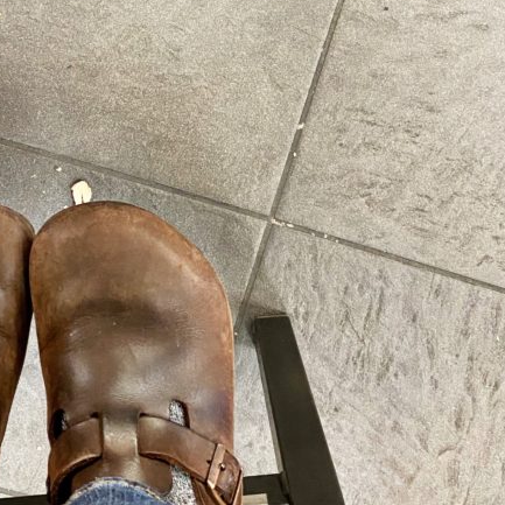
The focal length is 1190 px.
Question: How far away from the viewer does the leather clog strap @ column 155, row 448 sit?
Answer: around 69.6 centimeters

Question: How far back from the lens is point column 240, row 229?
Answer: around 84.4 centimeters

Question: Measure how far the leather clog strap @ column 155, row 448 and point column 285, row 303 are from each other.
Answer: around 18.6 centimeters

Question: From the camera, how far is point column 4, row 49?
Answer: around 82.6 centimeters

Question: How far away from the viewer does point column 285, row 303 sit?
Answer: around 85.1 centimeters

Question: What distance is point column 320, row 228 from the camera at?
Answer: around 84.7 centimeters

